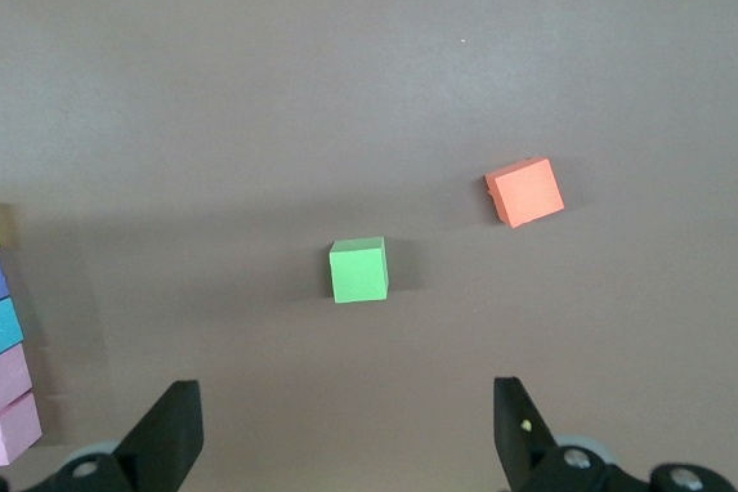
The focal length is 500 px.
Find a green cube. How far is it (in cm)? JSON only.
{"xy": [357, 259], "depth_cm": 55.9}
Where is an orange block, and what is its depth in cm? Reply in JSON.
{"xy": [523, 188], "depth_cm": 54.2}
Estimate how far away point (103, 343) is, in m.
0.642
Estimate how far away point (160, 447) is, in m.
0.120
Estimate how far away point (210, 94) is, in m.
0.593
